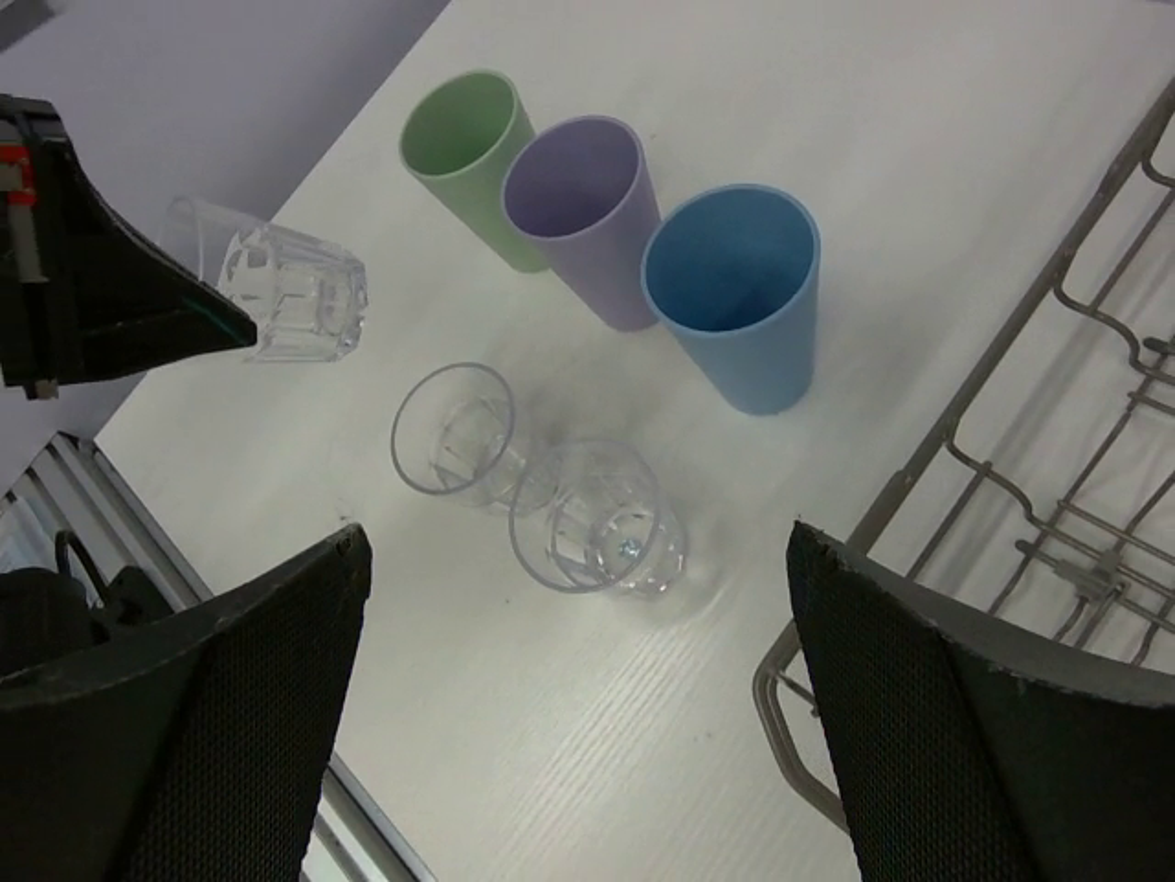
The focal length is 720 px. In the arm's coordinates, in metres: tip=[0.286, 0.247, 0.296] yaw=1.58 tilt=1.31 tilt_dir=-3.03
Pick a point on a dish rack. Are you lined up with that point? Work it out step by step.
Dish rack: at (1074, 552)
Going straight down, the gripper lands at: (762, 683)
Gap right in the picture ~ 0.163 m
Gap up in the picture ~ 0.055 m
Picture right, in the arm's axes = (cos(yaw), sin(yaw)) = (cos(1.58), sin(1.58)) = (-0.009, 1.000)
Picture up, in the arm's axes = (-sin(yaw), cos(yaw)) = (-1.000, -0.009)
Move = gap right * picture right + gap up * picture up = 0.163 * (-0.009, 1.000) + 0.055 * (-1.000, -0.009) = (-0.056, 0.163) m
New position = tip + move = (0.286, 0.247) + (-0.056, 0.163) = (0.230, 0.410) m
Length of the move = sqrt((-0.056)**2 + 0.163**2) = 0.172 m
Lined up (within 0.02 m)? 0.172 >= 0.02, so no
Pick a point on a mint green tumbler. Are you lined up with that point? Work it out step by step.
Mint green tumbler: at (463, 136)
Going straight down, the gripper lands at: (762, 683)
Gap right in the picture ~ -0.156 m
Gap up in the picture ~ 0.364 m
Picture right, in the arm's axes = (cos(yaw), sin(yaw)) = (cos(1.58), sin(1.58)) = (-0.009, 1.000)
Picture up, in the arm's axes = (-sin(yaw), cos(yaw)) = (-1.000, -0.009)
Move = gap right * picture right + gap up * picture up = -0.156 * (-0.009, 1.000) + 0.364 * (-1.000, -0.009) = (-0.363, -0.159) m
New position = tip + move = (0.286, 0.247) + (-0.363, -0.159) = (-0.077, 0.088) m
Length of the move = sqrt((-0.363)**2 + (-0.159)**2) = 0.396 m
Lined up (within 0.02 m)? 0.396 >= 0.02, so no
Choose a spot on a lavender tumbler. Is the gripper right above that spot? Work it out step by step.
Lavender tumbler: at (577, 192)
Going straight down, the gripper lands at: (762, 683)
Gap right in the picture ~ -0.072 m
Gap up in the picture ~ 0.293 m
Picture right, in the arm's axes = (cos(yaw), sin(yaw)) = (cos(1.58), sin(1.58)) = (-0.009, 1.000)
Picture up, in the arm's axes = (-sin(yaw), cos(yaw)) = (-1.000, -0.009)
Move = gap right * picture right + gap up * picture up = -0.072 * (-0.009, 1.000) + 0.293 * (-1.000, -0.009) = (-0.292, -0.075) m
New position = tip + move = (0.286, 0.247) + (-0.292, -0.075) = (-0.006, 0.172) m
Length of the move = sqrt((-0.292)**2 + (-0.075)**2) = 0.301 m
Lined up (within 0.02 m)? 0.301 >= 0.02, so no
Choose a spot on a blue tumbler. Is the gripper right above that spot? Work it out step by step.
Blue tumbler: at (731, 261)
Going straight down, the gripper lands at: (762, 683)
Gap right in the picture ~ 0.017 m (measured parallel to the ground, though from here the point appears left of the landing spot)
Gap up in the picture ~ 0.217 m
Picture right, in the arm's axes = (cos(yaw), sin(yaw)) = (cos(1.58), sin(1.58)) = (-0.009, 1.000)
Picture up, in the arm's axes = (-sin(yaw), cos(yaw)) = (-1.000, -0.009)
Move = gap right * picture right + gap up * picture up = 0.017 * (-0.009, 1.000) + 0.217 * (-1.000, -0.009) = (-0.217, 0.015) m
New position = tip + move = (0.286, 0.247) + (-0.217, 0.015) = (0.069, 0.262) m
Length of the move = sqrt((-0.217)**2 + 0.015**2) = 0.218 m
Lined up (within 0.02 m)? 0.218 >= 0.02, so no
